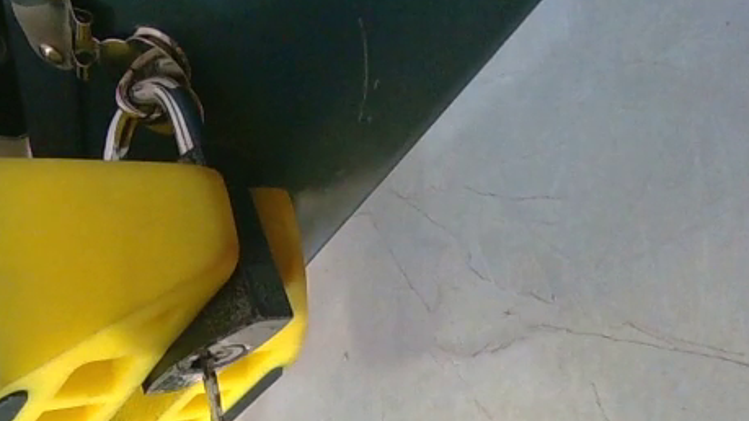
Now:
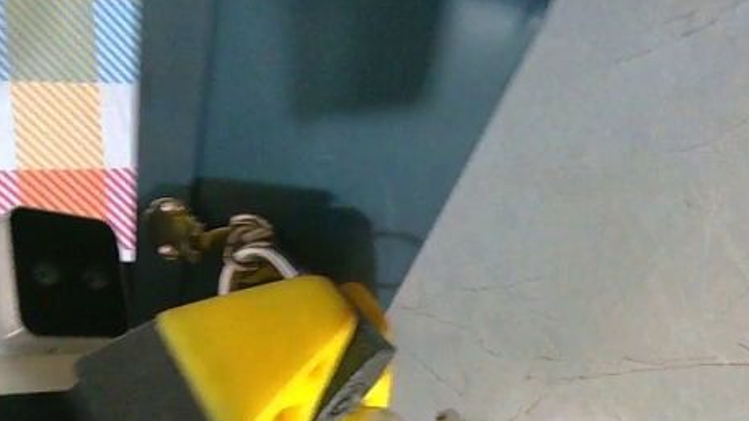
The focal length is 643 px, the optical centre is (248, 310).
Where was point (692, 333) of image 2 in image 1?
[726, 317]
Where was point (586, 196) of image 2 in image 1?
[655, 105]
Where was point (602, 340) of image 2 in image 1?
[609, 294]
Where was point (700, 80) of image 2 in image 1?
out of view
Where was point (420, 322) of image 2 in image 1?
[408, 215]
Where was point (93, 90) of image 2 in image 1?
out of view
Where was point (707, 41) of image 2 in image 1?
out of view
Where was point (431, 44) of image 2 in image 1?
out of view
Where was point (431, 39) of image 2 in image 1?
out of view
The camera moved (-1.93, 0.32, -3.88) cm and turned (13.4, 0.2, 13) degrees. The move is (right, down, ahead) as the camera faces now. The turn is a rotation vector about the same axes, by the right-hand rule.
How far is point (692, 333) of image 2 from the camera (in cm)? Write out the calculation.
Same point in image 1: (726, 317)
Lens distortion: small
With the camera's turn undone = (726, 317) rotated by (-13.4, -0.2, -13) degrees = (734, 359)
Parallax in x = 734 − 692 = 42 px
Pixels from centre = 734 − 248 = 486 px
Depth = (focal length × move right − pixels from centre × move ahead) ÷ parallax = (643 × (-1.93) − 486 × (-3.88)) ÷ 42 = (-1240.99 − (-1885.68)) ÷ 42 = 644.69 ÷ 42 = 15.3 cm
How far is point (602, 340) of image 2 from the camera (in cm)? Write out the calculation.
Same point in image 1: (609, 294)
Lens distortion: small
With the camera's turn undone = (609, 294) rotated by (-13.4, -0.2, -13) degrees = (613, 363)
Parallax in y = 363 − 340 = 23 px
Pixels from centre = 363 − 310 = 53 px
Depth = (focal length × move down − pixels from centre × move ahead) ÷ parallax = (643 × 0.32 − 53 × (-3.88)) ÷ 23 = (205.76 − (-205.64)) ÷ 23 = 411.4 ÷ 23 = 17.9 cm
